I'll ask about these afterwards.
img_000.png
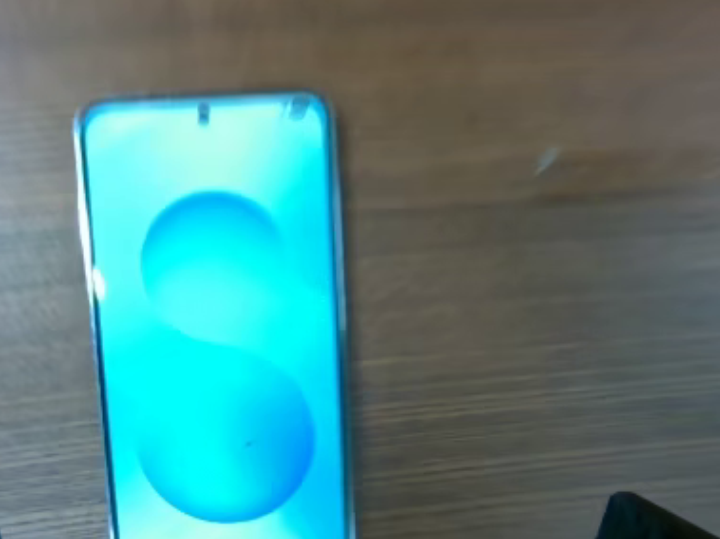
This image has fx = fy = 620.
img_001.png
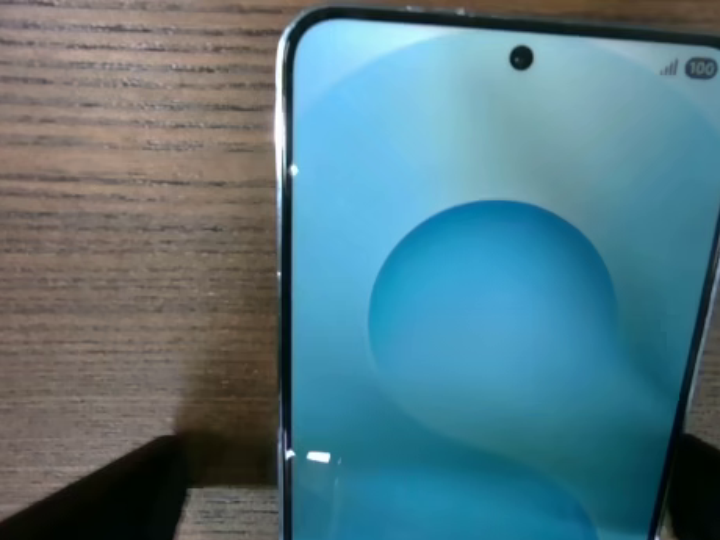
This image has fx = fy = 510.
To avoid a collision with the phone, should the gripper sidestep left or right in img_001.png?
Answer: left
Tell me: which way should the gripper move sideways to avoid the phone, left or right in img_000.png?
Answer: right
